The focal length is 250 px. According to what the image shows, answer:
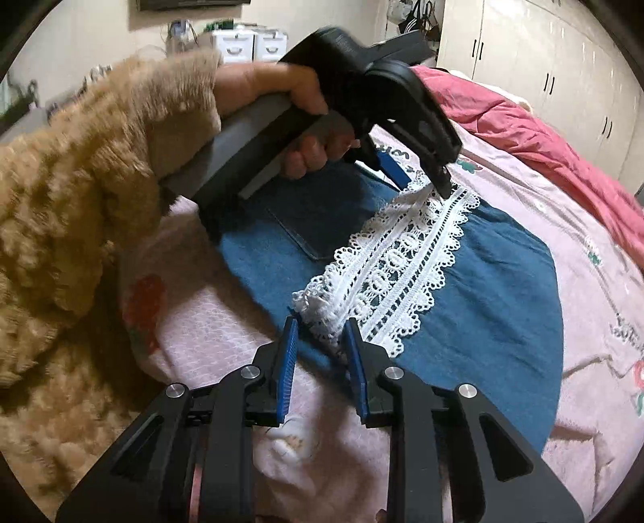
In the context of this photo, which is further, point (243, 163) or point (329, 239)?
point (329, 239)

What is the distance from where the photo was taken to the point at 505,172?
34.5 cm

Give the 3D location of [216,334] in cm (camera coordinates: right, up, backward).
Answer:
(-6.5, -4.4, -14.1)

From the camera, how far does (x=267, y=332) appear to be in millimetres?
143

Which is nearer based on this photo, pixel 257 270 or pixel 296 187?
pixel 257 270

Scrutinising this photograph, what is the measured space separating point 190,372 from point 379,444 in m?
0.119

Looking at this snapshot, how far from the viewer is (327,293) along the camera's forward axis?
129mm

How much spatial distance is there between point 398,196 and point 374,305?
0.100 m

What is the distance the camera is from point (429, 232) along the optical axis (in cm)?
16.7

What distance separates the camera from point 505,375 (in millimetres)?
107

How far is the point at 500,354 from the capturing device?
116mm

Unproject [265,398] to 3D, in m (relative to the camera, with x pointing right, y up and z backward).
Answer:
(-0.017, -0.043, -0.069)

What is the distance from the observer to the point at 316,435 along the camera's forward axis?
0.108m

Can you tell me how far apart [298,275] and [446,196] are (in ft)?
0.480

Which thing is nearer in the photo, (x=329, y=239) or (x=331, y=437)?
(x=331, y=437)

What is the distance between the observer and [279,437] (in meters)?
0.109

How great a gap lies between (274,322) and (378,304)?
0.060m
